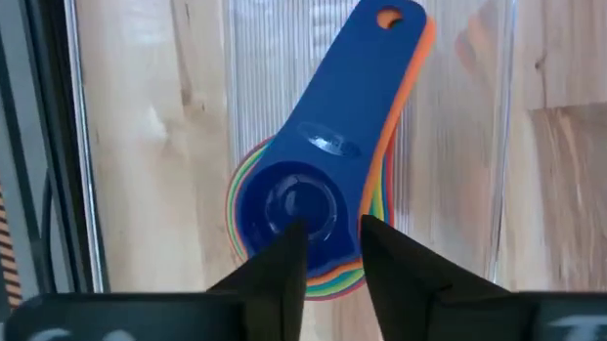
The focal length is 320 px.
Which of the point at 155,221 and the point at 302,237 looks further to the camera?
the point at 155,221

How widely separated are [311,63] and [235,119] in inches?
2.59

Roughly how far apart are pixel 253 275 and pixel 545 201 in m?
0.186

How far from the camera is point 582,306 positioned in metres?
0.035

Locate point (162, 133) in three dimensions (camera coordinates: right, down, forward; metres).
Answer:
(-0.108, -0.028, 0.242)

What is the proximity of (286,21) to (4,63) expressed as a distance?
235 mm

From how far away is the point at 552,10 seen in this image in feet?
0.554

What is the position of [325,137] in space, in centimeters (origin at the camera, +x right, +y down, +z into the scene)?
(0.9, -1.4, 13.3)

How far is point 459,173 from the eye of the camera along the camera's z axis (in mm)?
189

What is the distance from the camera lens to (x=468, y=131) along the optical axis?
0.607ft

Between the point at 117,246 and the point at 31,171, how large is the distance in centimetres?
9.3

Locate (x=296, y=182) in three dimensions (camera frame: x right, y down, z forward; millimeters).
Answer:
(-3, 5, 138)

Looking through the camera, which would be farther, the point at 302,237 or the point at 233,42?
the point at 233,42

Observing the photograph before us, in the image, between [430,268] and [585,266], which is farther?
[585,266]

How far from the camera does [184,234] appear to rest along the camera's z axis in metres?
0.245

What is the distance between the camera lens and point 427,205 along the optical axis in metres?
0.195

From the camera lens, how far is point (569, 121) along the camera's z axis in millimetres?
171

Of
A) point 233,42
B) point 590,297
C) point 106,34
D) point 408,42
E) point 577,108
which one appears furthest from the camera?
point 106,34

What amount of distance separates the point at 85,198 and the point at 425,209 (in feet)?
0.863

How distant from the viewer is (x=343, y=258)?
0.439 feet

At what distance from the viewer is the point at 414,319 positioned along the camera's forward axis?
0.065 metres

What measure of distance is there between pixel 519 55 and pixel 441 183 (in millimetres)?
82

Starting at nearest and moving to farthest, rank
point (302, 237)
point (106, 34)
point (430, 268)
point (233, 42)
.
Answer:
point (430, 268) → point (302, 237) → point (233, 42) → point (106, 34)
